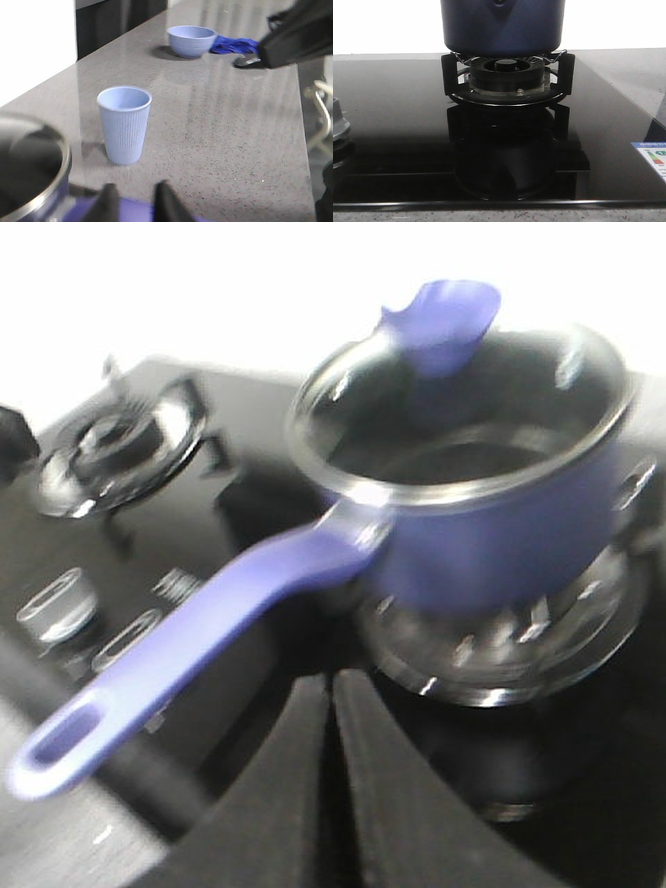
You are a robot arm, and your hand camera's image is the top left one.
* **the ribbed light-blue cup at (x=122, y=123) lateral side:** Left.
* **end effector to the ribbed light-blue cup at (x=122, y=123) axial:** 34.7 cm.
